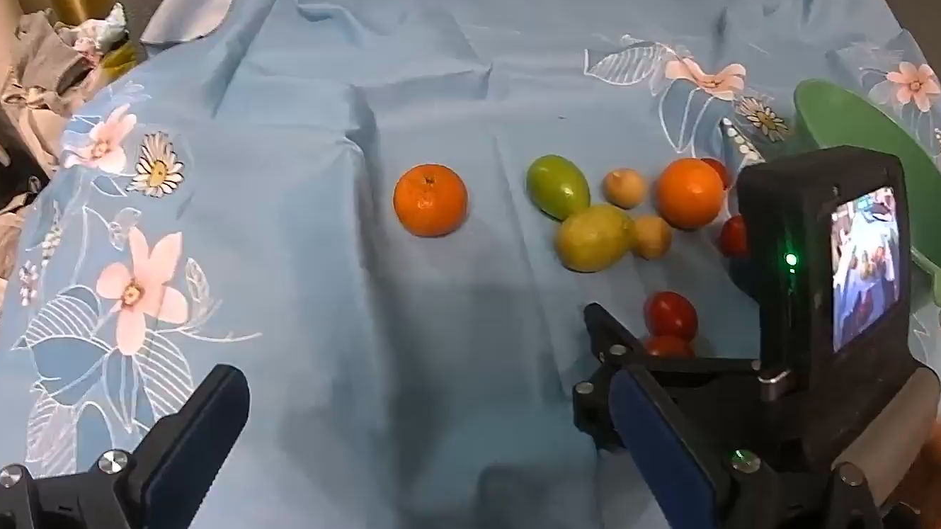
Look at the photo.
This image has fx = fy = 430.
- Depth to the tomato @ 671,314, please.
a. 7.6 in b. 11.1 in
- a. 7.6 in
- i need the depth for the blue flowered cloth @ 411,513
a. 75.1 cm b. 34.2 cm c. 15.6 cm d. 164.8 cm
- c. 15.6 cm
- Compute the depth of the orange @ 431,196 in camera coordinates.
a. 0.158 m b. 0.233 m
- b. 0.233 m
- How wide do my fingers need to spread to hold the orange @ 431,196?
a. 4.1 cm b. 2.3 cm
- a. 4.1 cm
